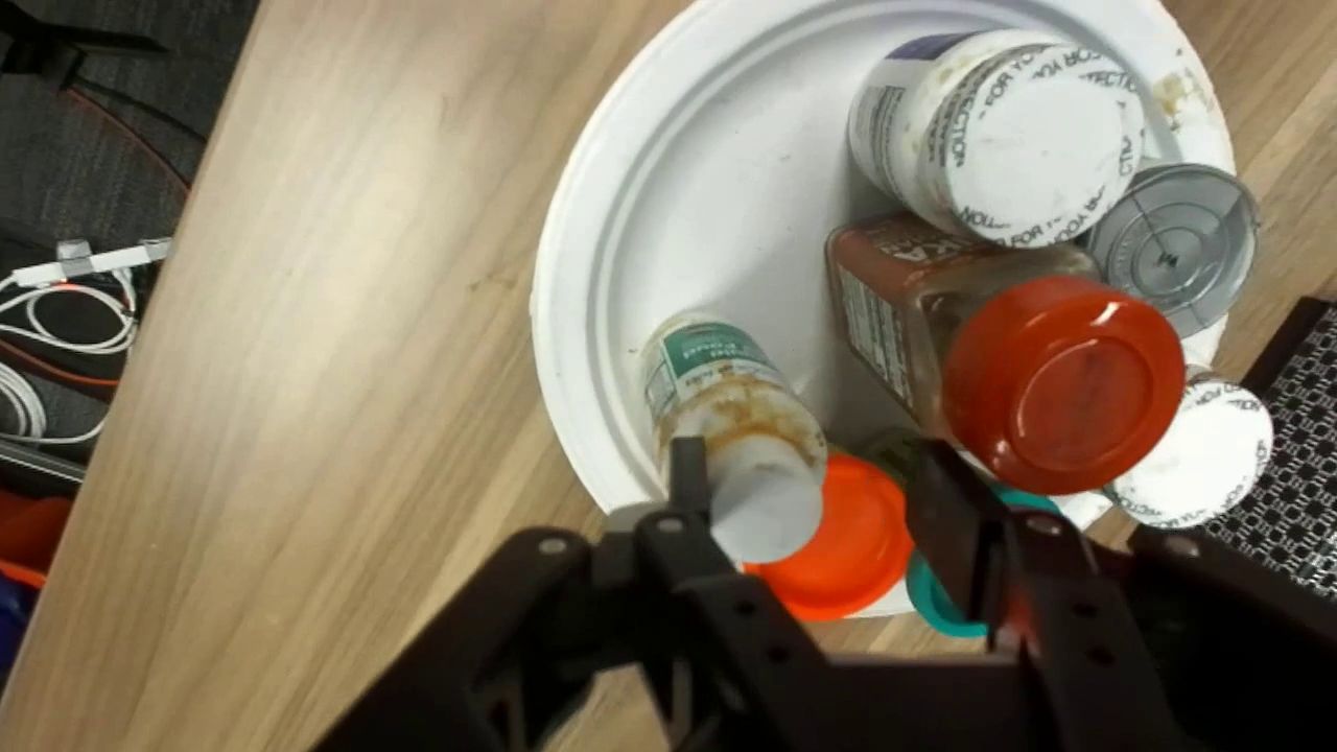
[INFO] the white bottle near x=717, y=393 distance from lens (cm): 18.4
[INFO] the red-capped spice bottle near x=1028, y=361 span across (cm): 5.2
[INFO] straight-line distance the white bottle near x=717, y=393 to the red-capped spice bottle near x=1028, y=361 (cm): 6.9
[INFO] the red-capped spice bottle near x=1028, y=361 depth estimate (cm): 14.6
